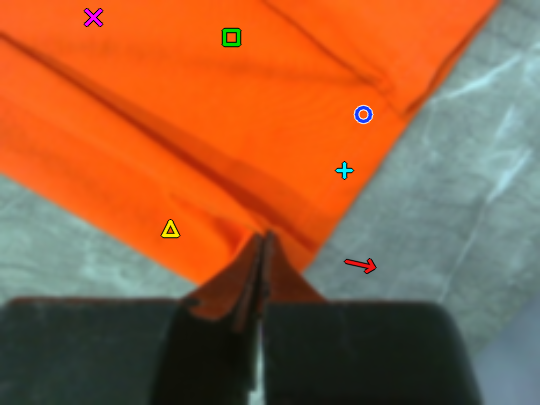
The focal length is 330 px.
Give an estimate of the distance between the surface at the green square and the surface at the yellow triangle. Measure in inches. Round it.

4 inches.

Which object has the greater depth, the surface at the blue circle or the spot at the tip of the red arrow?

The spot at the tip of the red arrow.

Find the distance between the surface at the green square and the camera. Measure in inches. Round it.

6 inches.

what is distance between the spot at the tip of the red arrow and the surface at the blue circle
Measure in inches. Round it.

3 inches.

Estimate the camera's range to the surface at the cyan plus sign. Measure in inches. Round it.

6 inches.

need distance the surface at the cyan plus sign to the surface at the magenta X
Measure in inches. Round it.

5 inches.

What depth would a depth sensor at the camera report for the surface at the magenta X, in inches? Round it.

6 inches.

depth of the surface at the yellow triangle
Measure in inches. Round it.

7 inches.

